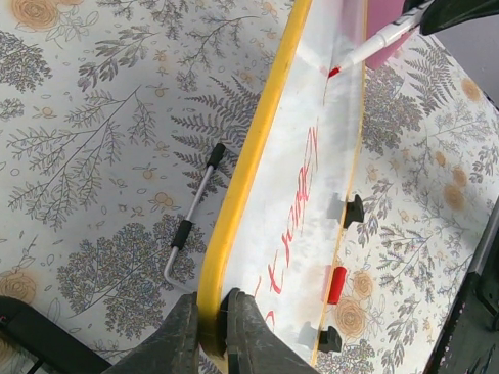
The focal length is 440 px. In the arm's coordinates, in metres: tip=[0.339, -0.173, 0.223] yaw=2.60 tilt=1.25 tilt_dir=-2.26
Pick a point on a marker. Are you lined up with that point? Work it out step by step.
Marker: pixel (408, 22)
Spot straight below the gripper: (103, 361)
Error right in the image ≈ 0.111 m
Error up in the image ≈ 0.172 m
Image right, in the arm's axes = (cos(yaw), sin(yaw)) = (cos(2.60), sin(2.60)) = (-0.857, 0.516)
Image up, in the arm's axes = (-sin(yaw), cos(yaw)) = (-0.516, -0.857)
Move = error right × image right + error up × image up = 0.111 × (-0.857, 0.516) + 0.172 × (-0.516, -0.857) = (-0.184, -0.090) m
Goal = tip + move = (0.339, -0.173) + (-0.184, -0.090) = (0.155, -0.263) m
Length of the move = √((-0.184)² + (-0.090)²) = 0.205 m
Lined up (within 0.02 m)? 0.205 ≥ 0.02, so no
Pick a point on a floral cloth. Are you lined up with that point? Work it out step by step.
Floral cloth: pixel (10, 123)
Spot straight below the gripper: (103, 361)
Error right in the image ≈ -0.093 m
Error up in the image ≈ 0.181 m
Image right, in the arm's axes = (cos(yaw), sin(yaw)) = (cos(2.60), sin(2.60)) = (-0.857, 0.516)
Image up, in the arm's axes = (-sin(yaw), cos(yaw)) = (-0.516, -0.857)
Move = error right × image right + error up × image up = -0.093 × (-0.857, 0.516) + 0.181 × (-0.516, -0.857) = (-0.014, -0.203) m
Goal = tip + move = (0.339, -0.173) + (-0.014, -0.203) = (0.325, -0.376) m
Length of the move = √((-0.014)² + (-0.203)²) = 0.203 m
Lined up (within 0.02 m)? 0.203 ≥ 0.02, so no
